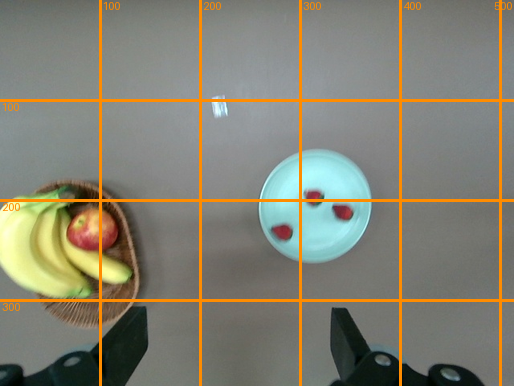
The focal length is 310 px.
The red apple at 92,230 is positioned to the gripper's left.
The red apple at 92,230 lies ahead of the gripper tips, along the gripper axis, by thirty-five centimetres.
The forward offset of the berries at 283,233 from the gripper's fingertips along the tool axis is thirty-nine centimetres.
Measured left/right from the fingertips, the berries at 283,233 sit five centimetres to the right.
